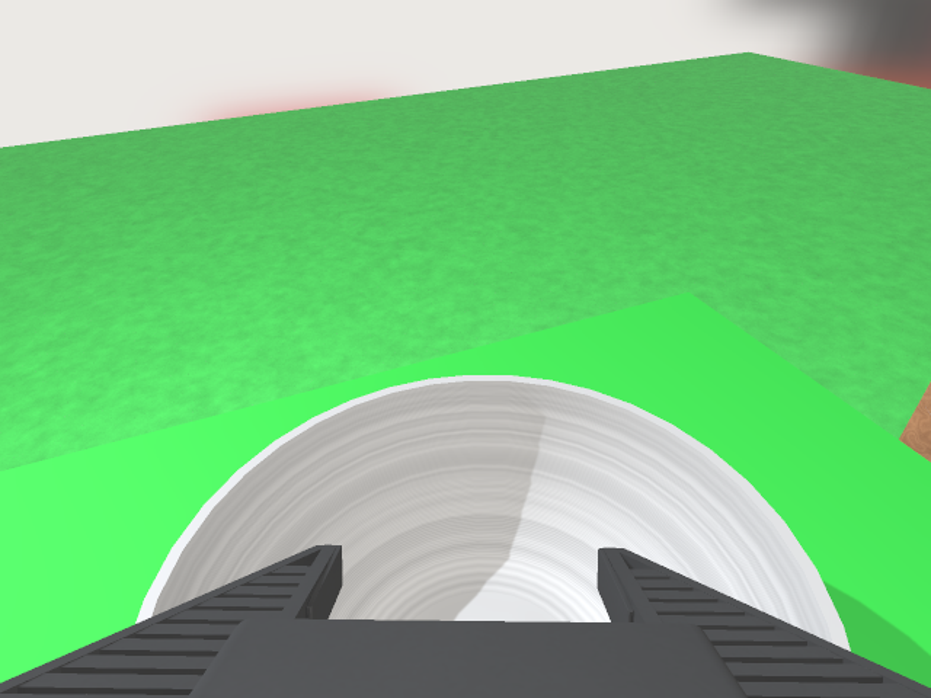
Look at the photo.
1. From the wrist camera view, how far is point (703, 310) from the fingertips?
A) 25 centimetres B) 50 centimetres
A) 25 centimetres
2. Camera view: point (613, 371) left or right of the gripper?
A) left B) right
B) right
3. Which way must you shift to be aligned with point (840, 480): left or right?
A) right B) left
A) right
4. Under 20 centimetres from my fingertips to the bowl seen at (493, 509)?
A) No B) Yes
B) Yes
